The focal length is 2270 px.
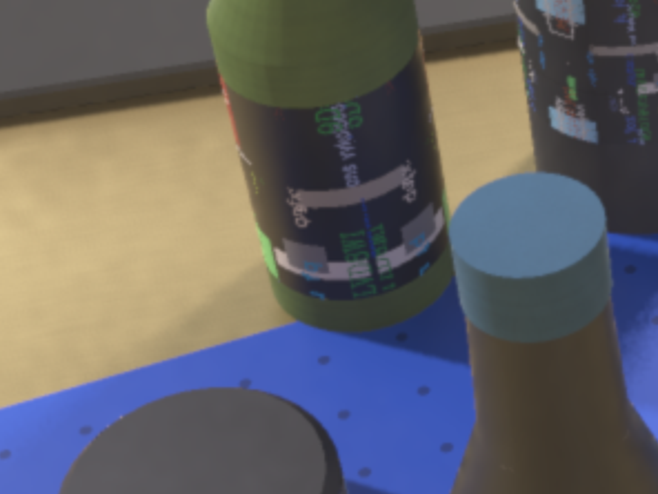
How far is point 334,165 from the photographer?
0.704m

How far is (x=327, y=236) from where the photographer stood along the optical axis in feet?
2.376

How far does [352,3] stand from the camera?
0.678 meters

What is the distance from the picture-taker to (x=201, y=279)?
2.578ft

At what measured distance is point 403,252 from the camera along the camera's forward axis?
2.410 ft

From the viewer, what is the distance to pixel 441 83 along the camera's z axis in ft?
2.775
